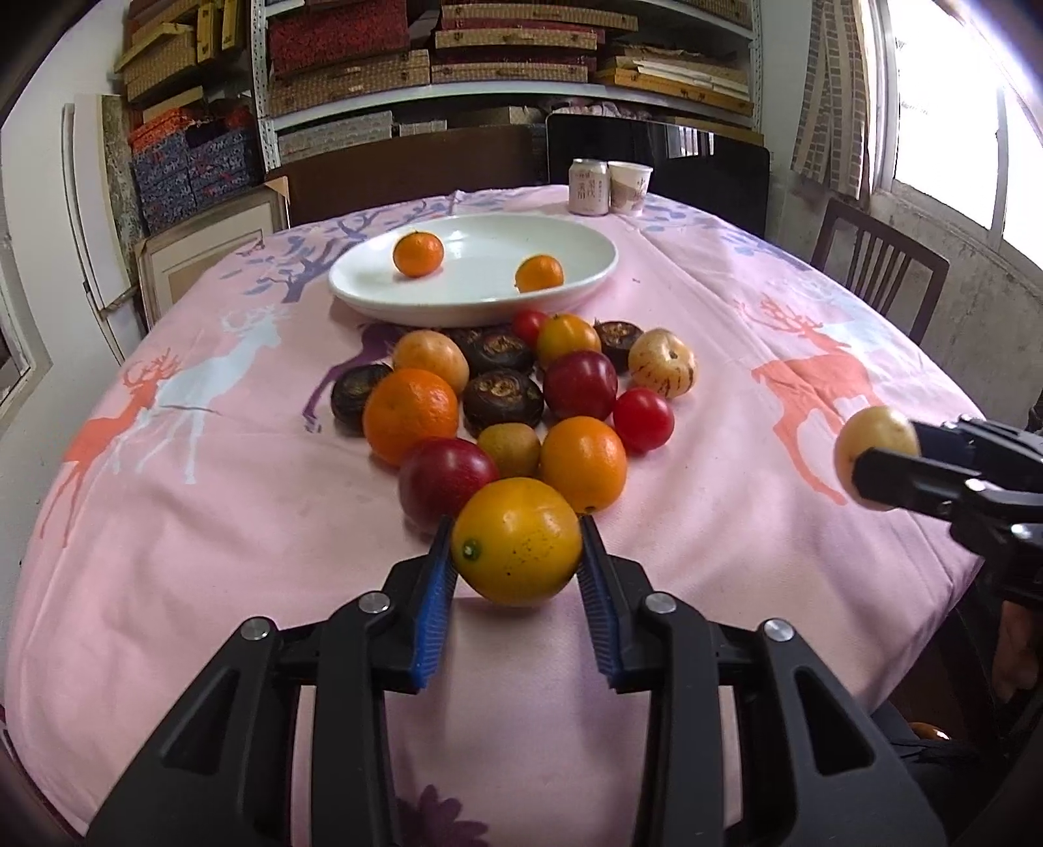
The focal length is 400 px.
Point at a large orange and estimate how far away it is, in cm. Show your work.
Location: (411, 407)
Edges: (364, 435), (451, 389)
Size in the image = √((451 - 364)² + (435 - 389)²) = 98 px
Actual size ≈ 4.5 cm
Distance from the camera = focal length · actual size / size in the image = 400 · 4.5 / 98 = 18.4 cm
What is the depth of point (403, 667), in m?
0.062
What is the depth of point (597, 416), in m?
0.191
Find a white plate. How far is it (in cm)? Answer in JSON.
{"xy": [472, 289], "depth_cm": 32.2}
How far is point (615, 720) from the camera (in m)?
0.092
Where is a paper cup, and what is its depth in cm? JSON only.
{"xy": [628, 180], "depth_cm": 51.7}
